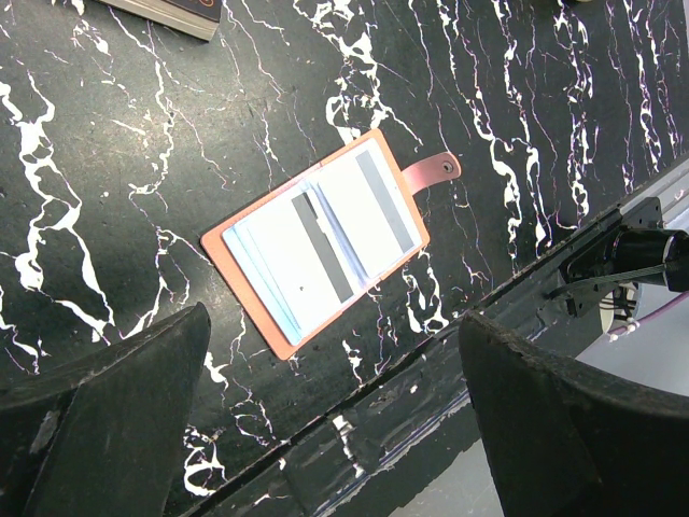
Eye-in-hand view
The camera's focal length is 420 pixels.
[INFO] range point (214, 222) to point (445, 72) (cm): 23
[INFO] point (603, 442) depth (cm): 7
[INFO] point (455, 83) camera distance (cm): 36
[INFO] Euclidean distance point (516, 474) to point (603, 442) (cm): 4
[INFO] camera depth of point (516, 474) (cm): 10
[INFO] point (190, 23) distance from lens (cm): 24
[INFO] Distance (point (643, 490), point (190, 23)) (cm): 28
